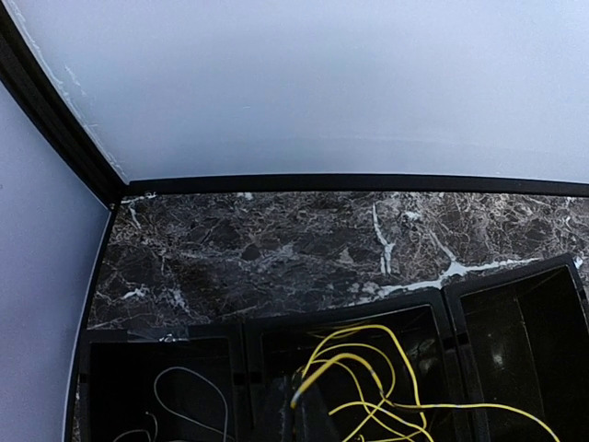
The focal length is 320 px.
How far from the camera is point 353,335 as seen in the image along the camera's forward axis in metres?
0.22

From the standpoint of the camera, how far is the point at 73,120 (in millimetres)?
271

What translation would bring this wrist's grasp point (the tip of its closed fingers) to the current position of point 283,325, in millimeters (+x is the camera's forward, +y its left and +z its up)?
(83, 4, -5)

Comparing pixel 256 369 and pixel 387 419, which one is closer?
pixel 256 369

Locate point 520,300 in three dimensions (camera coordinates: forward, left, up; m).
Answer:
(0.225, -0.211, -0.071)

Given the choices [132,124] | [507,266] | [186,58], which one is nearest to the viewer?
[186,58]

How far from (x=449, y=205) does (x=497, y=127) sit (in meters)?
0.10

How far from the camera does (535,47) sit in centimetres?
17.5

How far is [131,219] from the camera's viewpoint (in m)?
0.32

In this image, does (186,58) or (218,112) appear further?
(218,112)

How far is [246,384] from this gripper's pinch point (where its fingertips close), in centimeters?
7.9

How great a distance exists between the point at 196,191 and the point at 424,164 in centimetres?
25.2

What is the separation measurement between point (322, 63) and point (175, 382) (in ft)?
0.93

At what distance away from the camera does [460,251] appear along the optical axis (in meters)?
0.27

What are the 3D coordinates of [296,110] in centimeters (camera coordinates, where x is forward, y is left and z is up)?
(27.0, -0.9, 10.0)

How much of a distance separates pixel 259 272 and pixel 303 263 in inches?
1.57

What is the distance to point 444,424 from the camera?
0.14 metres

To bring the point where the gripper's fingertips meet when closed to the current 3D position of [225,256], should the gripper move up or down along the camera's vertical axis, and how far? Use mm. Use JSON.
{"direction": "up", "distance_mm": 22}

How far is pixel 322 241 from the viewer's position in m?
0.29

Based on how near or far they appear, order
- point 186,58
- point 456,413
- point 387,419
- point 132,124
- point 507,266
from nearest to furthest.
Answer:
point 456,413
point 387,419
point 186,58
point 507,266
point 132,124

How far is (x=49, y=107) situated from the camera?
23.7 cm

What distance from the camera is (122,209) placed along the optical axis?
1.081ft

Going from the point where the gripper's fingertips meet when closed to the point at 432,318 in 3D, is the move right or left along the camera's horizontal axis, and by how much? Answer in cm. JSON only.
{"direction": "right", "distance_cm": 8.3}

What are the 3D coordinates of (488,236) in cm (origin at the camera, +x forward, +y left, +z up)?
(26.9, -19.9, -1.4)

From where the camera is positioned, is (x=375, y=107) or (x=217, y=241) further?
(x=217, y=241)

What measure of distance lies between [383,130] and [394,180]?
2.37 inches

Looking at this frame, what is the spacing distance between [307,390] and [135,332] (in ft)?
0.47
